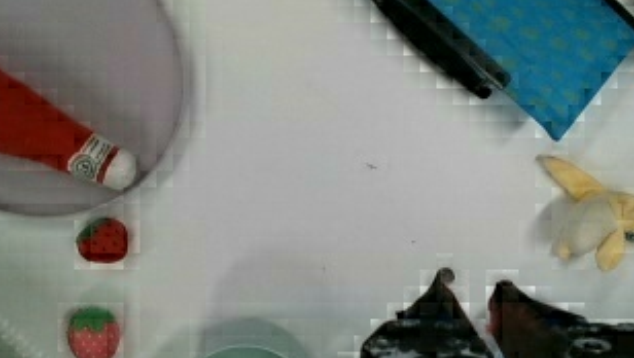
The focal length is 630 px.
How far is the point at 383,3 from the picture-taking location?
0.49 meters

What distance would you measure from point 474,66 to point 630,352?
382 millimetres

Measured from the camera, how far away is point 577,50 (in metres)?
0.48

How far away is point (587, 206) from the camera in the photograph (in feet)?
1.70

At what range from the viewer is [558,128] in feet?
1.57

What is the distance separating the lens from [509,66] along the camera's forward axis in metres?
0.48

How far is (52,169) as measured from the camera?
0.48 metres

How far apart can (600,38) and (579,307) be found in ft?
0.75

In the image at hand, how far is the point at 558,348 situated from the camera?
0.405ft

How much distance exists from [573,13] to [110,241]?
0.39 m

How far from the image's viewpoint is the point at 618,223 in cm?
51.7

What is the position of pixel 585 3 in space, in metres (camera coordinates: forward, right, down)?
(0.484, 0.207, -0.136)

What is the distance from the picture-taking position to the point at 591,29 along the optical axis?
48.3 cm

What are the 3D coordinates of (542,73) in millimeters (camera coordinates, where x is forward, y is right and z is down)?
(479, 172, -81)

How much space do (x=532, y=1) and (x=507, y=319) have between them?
1.290 feet

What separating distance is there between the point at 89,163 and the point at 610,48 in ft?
1.29

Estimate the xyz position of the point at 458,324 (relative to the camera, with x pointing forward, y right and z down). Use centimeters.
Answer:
(13.5, 3.1, 3.1)

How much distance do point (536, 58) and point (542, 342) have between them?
0.39m
